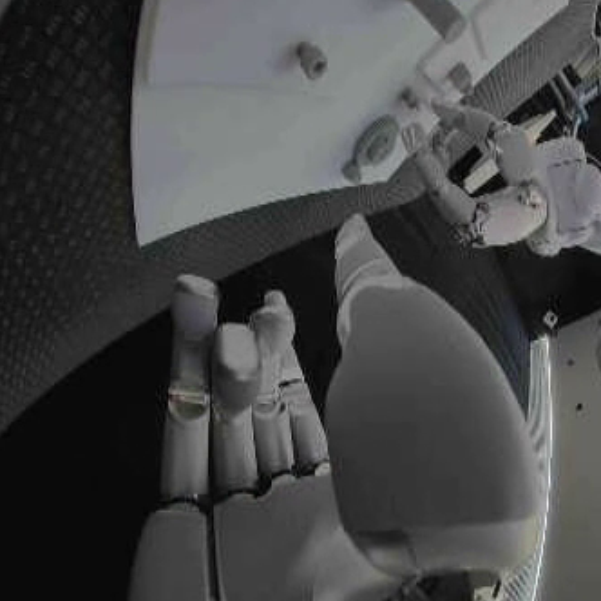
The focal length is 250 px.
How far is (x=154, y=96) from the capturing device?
0.089 meters

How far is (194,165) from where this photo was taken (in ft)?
0.479

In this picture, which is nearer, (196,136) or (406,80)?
(196,136)

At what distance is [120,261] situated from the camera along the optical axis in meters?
0.172

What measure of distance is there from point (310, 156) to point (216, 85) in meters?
0.133

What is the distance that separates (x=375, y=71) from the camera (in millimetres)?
155

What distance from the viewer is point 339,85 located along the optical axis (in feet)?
0.506

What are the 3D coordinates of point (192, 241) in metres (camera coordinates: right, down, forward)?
(-0.105, -0.046, 0.226)

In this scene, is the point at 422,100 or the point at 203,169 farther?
the point at 422,100

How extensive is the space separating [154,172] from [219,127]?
4.4 cm

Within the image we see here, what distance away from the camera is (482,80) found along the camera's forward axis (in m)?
0.248

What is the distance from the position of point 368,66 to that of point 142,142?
0.153 metres

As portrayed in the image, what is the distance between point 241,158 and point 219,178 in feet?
0.066

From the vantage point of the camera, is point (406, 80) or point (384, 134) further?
point (384, 134)

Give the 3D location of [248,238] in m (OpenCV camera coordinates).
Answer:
(-0.064, -0.062, 0.297)

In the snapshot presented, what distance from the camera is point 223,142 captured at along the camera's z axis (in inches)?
5.69

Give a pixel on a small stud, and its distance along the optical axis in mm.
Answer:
(308, 58), 104 mm

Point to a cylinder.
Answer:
[431, 4]

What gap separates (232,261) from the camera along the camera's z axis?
0.317 metres
